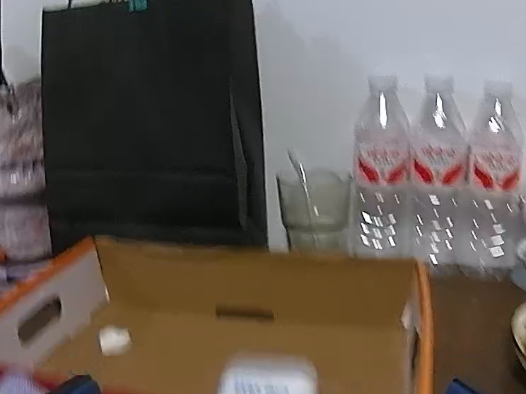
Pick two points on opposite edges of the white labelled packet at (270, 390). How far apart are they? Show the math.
Actual size ≈ 6.5 cm
Opposite edges: (217, 390), (317, 390)
Size in pixels = 317 − 217 = 100 px
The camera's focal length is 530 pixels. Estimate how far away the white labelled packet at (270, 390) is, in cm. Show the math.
Depth = focal length × actual size / size in pixels = 530 × 6.5 / 100 = 34.5 cm
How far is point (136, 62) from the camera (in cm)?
53.7
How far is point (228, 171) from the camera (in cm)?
54.0
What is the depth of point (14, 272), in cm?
61.7
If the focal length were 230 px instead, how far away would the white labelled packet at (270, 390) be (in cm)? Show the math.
Depth = focal length × actual size / size in pixels = 230 × 6.5 / 100 = 14.9 cm
